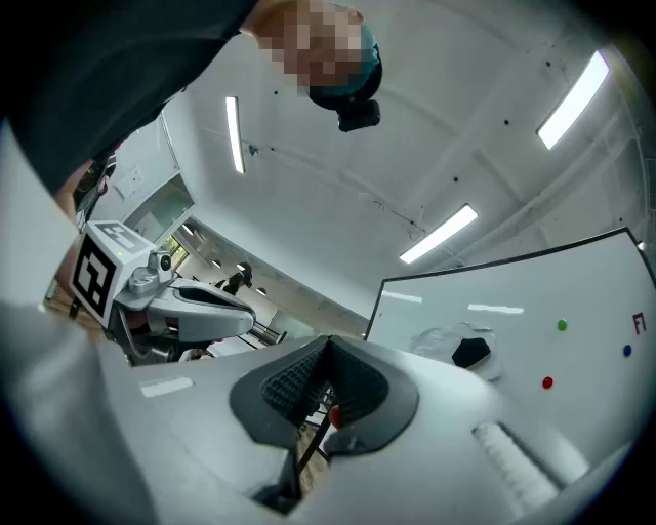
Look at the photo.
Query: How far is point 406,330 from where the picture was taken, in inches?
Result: 22.5 in.
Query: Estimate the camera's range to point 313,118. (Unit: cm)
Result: The depth is 196.5 cm.
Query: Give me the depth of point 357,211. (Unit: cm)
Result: Close to 294.8 cm.
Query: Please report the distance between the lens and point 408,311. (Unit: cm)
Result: Point 408,311 sits about 62.6 cm away.
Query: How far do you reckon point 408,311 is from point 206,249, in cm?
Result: roughly 731.4 cm
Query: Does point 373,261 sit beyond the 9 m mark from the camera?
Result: no
